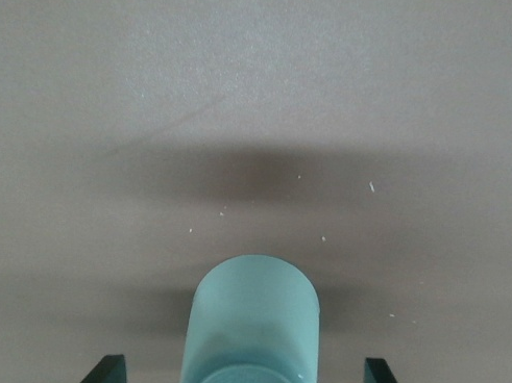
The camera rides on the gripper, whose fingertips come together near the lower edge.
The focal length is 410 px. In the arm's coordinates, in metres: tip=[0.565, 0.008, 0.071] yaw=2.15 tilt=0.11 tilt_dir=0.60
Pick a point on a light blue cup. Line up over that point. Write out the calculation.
Light blue cup: pixel (248, 373)
Where the gripper would land: (249, 367)
Gap right in the image ~ 0.000 m
Gap up in the image ~ 0.002 m
Image right, in the arm's axes = (cos(yaw), sin(yaw)) = (cos(2.15), sin(2.15)) = (-0.547, 0.837)
Image up, in the arm's axes = (-sin(yaw), cos(yaw)) = (-0.837, -0.547)
Move = gap right * image right + gap up * image up = 0.000 * (-0.547, 0.837) + 0.002 * (-0.837, -0.547) = (-0.002, -0.001) m
New position = tip + move = (0.565, 0.008) + (-0.002, -0.001) = (0.563, 0.007) m
Distance to move = sqrt((-0.002)**2 + (-0.001)**2) = 0.002 m
Lined up before moving (within 0.02 m)? 0.002 < 0.02, so yes
